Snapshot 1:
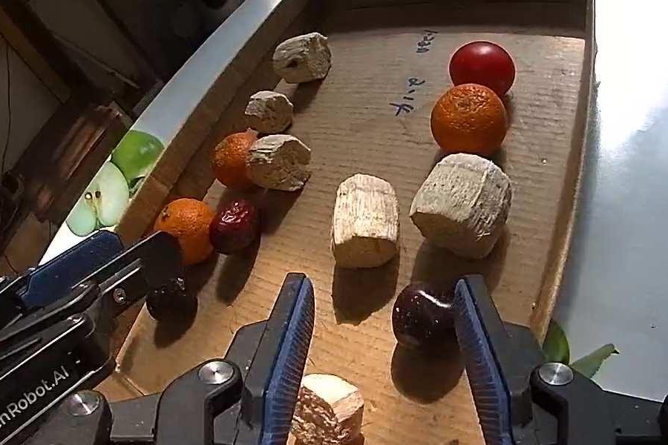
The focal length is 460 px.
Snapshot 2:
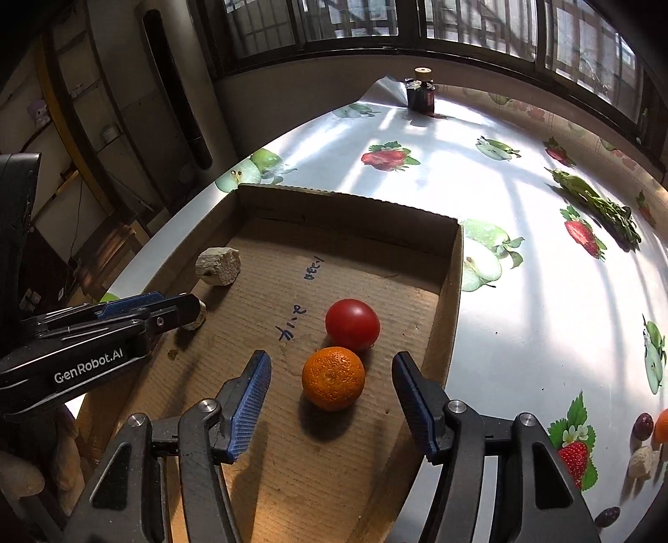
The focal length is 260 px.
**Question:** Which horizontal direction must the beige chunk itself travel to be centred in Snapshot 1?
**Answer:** left

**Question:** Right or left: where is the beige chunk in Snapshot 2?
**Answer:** left

